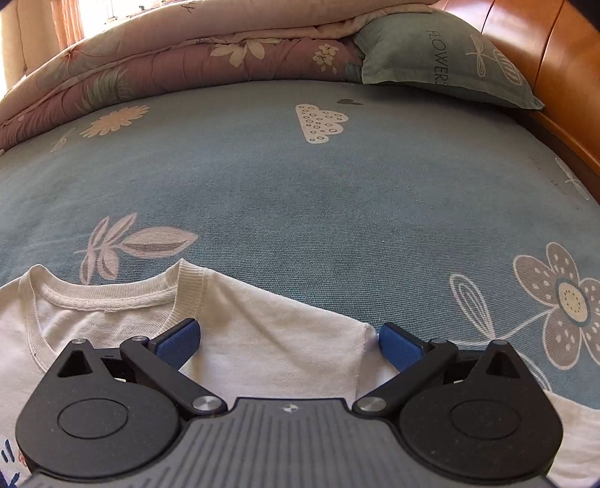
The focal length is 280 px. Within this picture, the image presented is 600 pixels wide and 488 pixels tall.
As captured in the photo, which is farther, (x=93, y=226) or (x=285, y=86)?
(x=285, y=86)

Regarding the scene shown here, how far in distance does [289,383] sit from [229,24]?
64.5cm

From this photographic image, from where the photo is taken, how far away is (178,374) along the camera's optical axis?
6.9 cm

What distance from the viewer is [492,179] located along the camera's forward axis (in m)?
0.26

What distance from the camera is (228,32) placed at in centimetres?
44.6

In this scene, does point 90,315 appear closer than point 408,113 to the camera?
Yes

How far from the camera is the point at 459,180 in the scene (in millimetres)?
254

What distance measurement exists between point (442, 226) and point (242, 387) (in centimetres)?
19.4

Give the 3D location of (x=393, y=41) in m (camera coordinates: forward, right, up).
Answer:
(0.369, 0.189, 0.394)

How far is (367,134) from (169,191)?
0.24 metres

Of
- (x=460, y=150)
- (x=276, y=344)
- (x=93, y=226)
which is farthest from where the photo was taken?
(x=460, y=150)

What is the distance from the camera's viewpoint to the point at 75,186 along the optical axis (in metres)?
0.27

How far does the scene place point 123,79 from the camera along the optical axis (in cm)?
45.5

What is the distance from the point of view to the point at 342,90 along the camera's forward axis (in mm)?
436

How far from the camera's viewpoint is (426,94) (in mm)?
445

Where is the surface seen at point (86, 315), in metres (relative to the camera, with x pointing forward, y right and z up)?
(0.154, -0.142, -0.040)

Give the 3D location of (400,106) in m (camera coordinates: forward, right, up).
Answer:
(0.389, 0.183, 0.251)

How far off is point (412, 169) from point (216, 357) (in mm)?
255

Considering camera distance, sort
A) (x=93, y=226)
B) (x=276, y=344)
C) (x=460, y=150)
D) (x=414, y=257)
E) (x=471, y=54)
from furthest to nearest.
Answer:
(x=471, y=54) > (x=460, y=150) > (x=93, y=226) > (x=414, y=257) > (x=276, y=344)

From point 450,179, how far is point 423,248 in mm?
121

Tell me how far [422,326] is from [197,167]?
0.816ft

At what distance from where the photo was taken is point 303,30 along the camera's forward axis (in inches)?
18.04

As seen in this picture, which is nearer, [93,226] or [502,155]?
[93,226]
